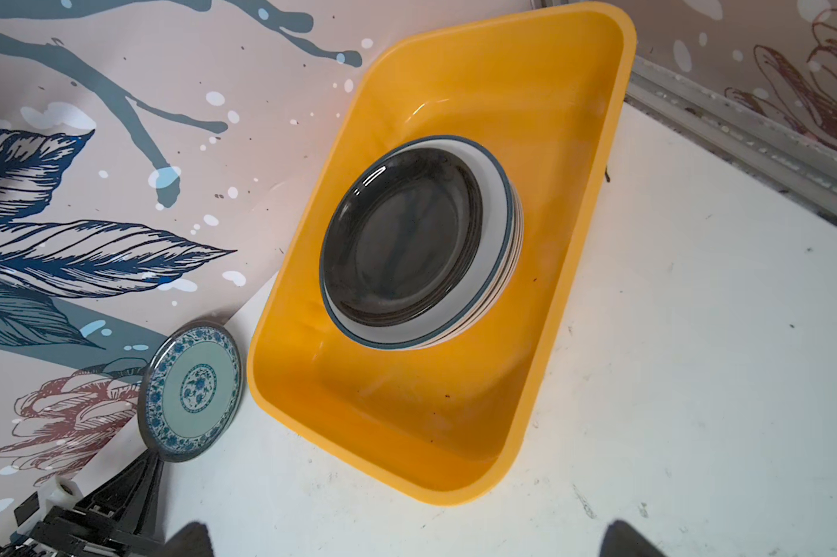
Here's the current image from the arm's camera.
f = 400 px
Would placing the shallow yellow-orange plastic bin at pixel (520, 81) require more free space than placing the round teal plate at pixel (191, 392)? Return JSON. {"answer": "yes"}
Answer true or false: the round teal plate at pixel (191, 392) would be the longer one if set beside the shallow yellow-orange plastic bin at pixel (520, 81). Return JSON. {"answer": "false"}
